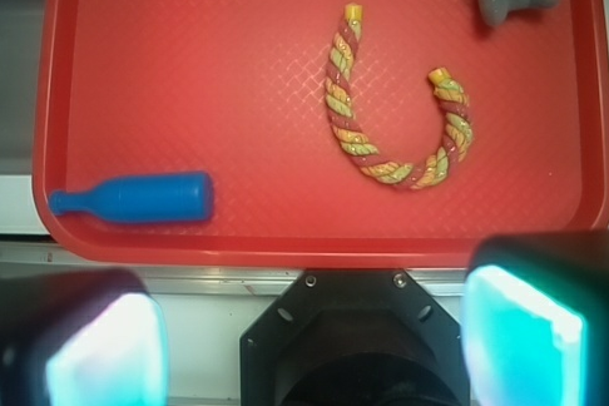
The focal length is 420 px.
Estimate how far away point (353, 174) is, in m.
0.288
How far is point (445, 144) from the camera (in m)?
0.284
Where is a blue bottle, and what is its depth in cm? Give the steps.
Pixel: (181, 196)
Opposite edges: (129, 175), (132, 223)
Size in pixels = sqrt((132 - 129)^2 + (223 - 175)^2) = 48 px
True size: about 3.1 cm
Distance = focal length * true size / size in pixels = 420 * 3.1 / 48 = 27.1 cm
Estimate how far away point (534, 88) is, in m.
0.293
